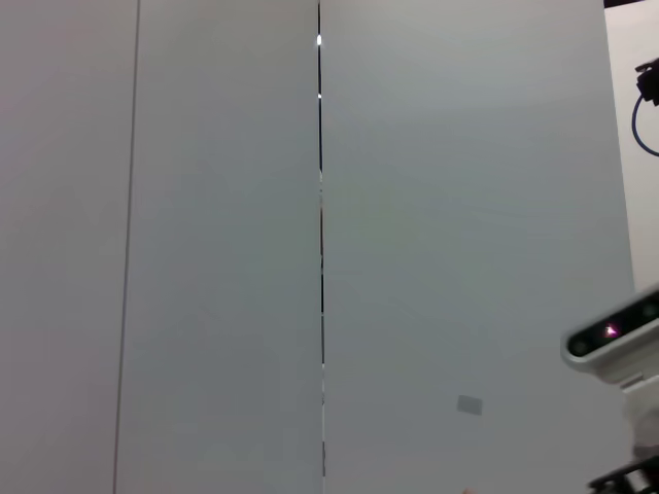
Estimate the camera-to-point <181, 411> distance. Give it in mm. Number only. 589
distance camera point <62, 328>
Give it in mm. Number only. 466
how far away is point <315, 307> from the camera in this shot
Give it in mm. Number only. 891
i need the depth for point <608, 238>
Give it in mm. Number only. 790
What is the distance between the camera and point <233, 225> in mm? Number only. 705
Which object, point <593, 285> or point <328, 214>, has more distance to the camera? point <328, 214>
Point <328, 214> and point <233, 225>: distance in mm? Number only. 250
